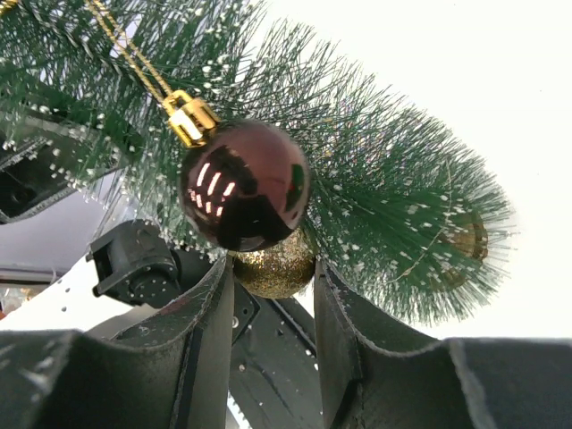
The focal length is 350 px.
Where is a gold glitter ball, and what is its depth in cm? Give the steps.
Location: (277, 272)
Edges: (242, 283), (314, 254)
Apparent size = √((314 - 242)² + (283 - 254)²) = 78 px
True size ≈ 3.1 cm
Distance = focal length × true size / apparent size = 350 × 3.1 / 78 = 13.9 cm
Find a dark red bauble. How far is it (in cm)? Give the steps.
Location: (245, 182)
Edges: (194, 225), (299, 148)
Apparent size = √((299 - 194)² + (225 - 148)²) = 130 px
True size ≈ 3.5 cm
Distance = focal length × true size / apparent size = 350 × 3.5 / 130 = 9.4 cm
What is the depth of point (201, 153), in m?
0.090
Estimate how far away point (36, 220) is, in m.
0.611
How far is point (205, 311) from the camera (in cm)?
8.8
